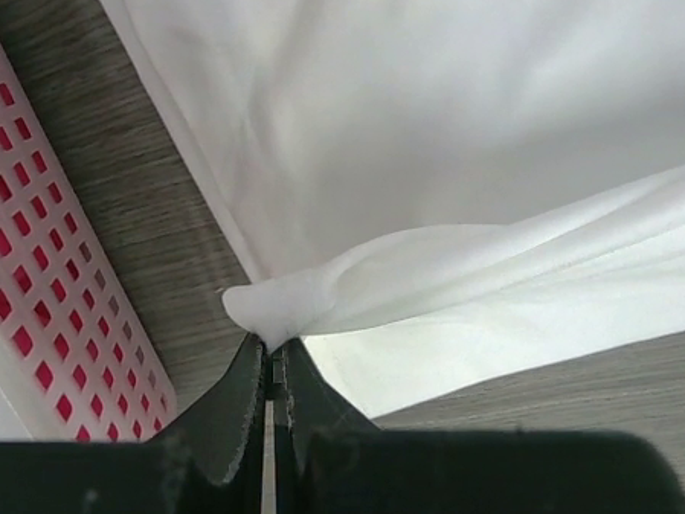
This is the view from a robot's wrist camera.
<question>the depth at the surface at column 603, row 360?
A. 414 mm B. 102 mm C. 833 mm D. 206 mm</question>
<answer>D. 206 mm</answer>
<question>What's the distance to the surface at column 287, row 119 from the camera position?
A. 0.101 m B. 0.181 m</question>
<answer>B. 0.181 m</answer>
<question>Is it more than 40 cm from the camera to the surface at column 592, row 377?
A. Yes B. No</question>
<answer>B. No</answer>
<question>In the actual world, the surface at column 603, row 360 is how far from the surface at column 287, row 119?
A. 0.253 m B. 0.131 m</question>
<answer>B. 0.131 m</answer>
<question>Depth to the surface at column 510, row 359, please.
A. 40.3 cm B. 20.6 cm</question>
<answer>B. 20.6 cm</answer>
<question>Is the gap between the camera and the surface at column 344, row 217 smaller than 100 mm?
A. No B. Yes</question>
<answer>A. No</answer>
